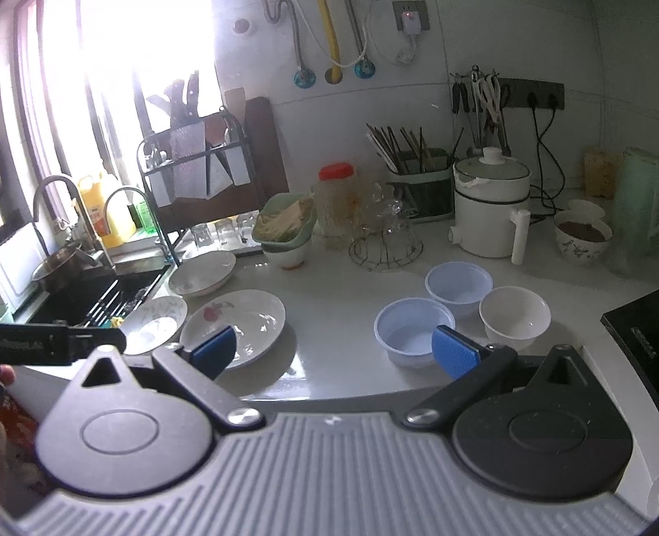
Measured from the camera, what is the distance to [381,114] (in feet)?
2.403

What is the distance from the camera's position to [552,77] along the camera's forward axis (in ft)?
2.060

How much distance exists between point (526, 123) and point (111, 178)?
141.9 centimetres

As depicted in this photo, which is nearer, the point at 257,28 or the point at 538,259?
the point at 538,259

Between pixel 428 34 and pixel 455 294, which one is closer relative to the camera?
pixel 455 294

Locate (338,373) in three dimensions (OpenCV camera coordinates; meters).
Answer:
(0.006, 0.175, 0.423)

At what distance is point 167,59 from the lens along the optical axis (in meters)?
0.669

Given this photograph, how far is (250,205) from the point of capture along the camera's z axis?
2.459 ft

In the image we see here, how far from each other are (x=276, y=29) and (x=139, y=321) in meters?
0.787

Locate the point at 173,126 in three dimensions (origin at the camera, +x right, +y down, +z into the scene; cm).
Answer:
(-38.0, -30.0, 59.5)

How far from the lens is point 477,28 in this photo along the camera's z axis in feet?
1.938

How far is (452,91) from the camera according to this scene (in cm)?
65.3

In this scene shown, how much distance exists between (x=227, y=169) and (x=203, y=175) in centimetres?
6.2

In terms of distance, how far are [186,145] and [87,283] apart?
0.732m

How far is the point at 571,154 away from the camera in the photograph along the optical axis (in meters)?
0.746

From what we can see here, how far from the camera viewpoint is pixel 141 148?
62.5 cm

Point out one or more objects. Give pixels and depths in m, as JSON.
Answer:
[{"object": "blue bowl", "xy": [414, 327], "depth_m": 0.463}, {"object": "white bowl", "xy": [514, 311], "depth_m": 0.432}]
